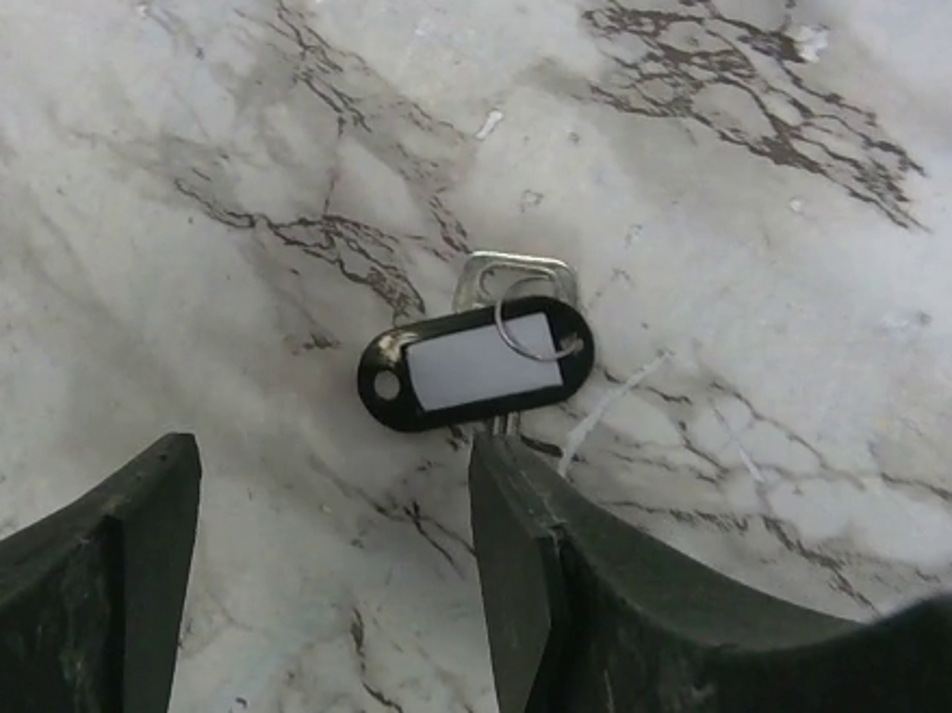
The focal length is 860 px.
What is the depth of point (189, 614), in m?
0.197
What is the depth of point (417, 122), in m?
0.173
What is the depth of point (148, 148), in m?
0.189
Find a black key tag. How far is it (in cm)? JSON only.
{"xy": [515, 356], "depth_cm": 16.9}
